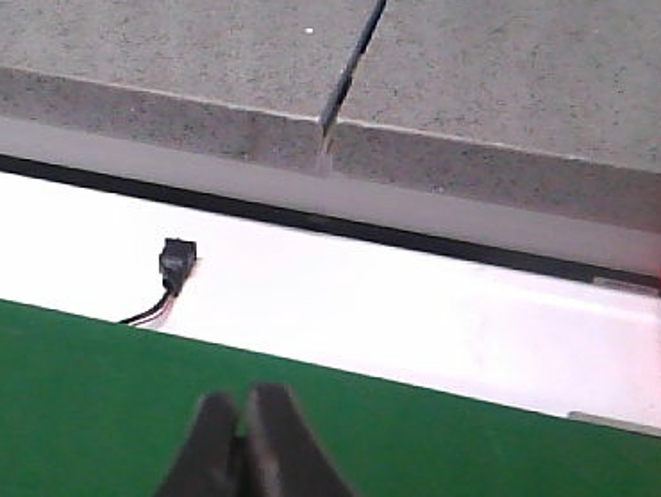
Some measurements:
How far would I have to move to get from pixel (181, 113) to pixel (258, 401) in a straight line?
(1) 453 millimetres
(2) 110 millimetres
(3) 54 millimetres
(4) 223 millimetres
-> (1)
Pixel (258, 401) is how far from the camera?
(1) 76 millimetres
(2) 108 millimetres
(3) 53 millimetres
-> (2)
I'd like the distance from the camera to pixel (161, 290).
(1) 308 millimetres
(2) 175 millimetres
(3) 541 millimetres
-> (3)
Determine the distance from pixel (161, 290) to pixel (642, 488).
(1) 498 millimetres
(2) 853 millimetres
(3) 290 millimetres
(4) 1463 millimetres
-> (3)
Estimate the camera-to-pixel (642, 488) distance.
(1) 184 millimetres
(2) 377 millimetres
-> (2)
